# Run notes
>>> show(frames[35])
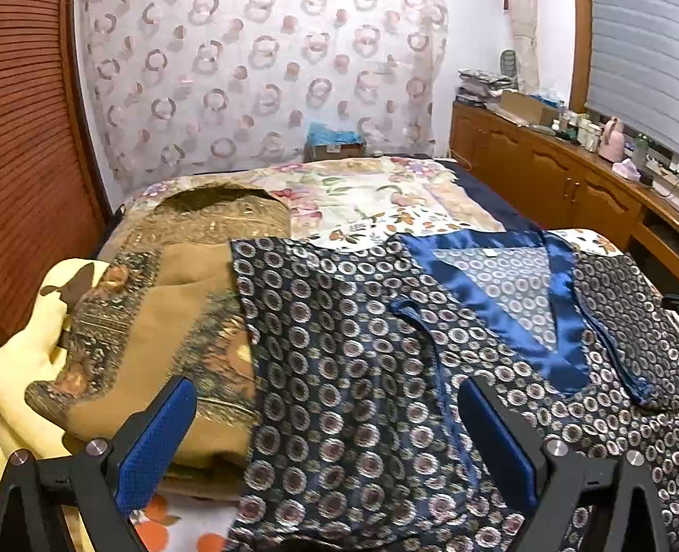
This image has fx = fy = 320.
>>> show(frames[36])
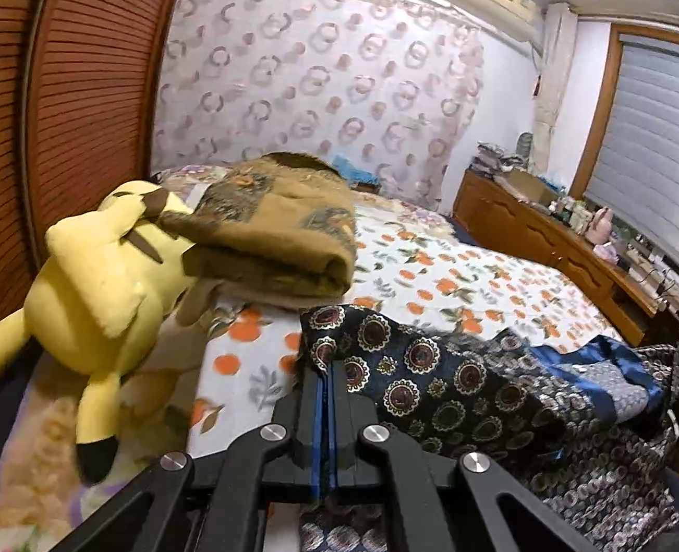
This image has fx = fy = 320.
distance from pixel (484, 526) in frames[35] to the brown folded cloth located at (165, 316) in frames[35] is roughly 24 cm
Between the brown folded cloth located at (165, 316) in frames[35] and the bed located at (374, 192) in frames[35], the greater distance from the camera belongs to the bed.
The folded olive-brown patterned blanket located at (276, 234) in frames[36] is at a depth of 25 cm.
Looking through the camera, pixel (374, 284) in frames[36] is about 34 cm away.
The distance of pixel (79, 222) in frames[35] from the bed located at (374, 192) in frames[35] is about 97 cm.
